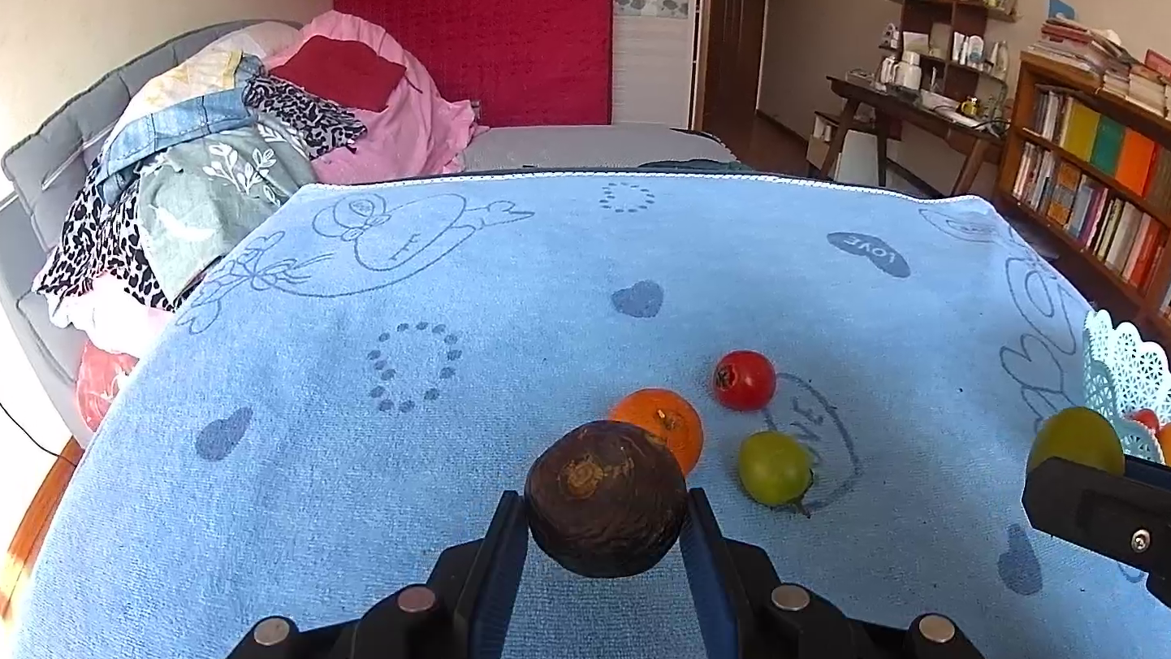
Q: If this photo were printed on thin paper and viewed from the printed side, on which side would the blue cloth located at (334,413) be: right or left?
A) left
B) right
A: A
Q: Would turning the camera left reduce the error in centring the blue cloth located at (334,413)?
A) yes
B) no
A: A
